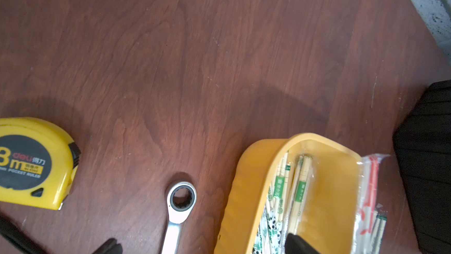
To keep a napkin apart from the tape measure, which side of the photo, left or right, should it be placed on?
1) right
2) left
1
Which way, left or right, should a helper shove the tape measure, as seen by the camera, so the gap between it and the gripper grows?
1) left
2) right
1
